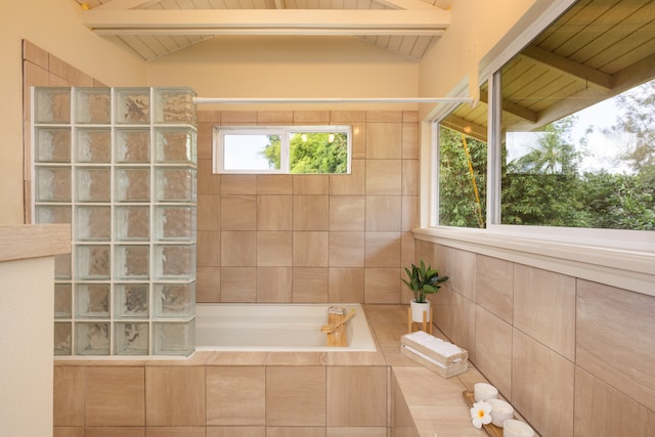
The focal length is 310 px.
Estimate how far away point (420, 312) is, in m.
1.790
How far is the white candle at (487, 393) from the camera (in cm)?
115.0
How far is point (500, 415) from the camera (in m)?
1.046
